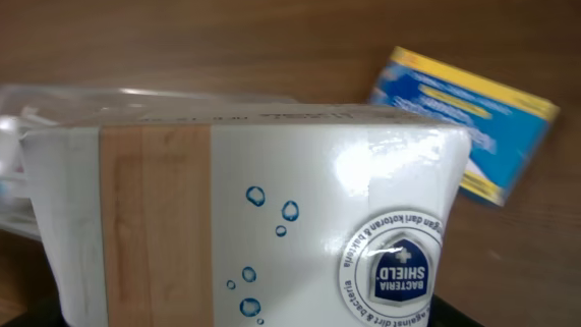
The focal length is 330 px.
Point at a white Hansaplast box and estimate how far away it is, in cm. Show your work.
Pixel: (242, 219)
Endpoints: (38, 220), (447, 220)
Apparent size = 447 - 38 = 409 px
Actual size ≈ 7.6 cm
Depth = focal length · actual size / apparent size = 330 · 7.6 / 409 = 6.1 cm
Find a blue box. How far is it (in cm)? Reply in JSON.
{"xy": [507, 116], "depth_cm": 23.7}
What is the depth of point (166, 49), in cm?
39.1
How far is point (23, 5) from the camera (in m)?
0.508
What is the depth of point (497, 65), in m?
0.269
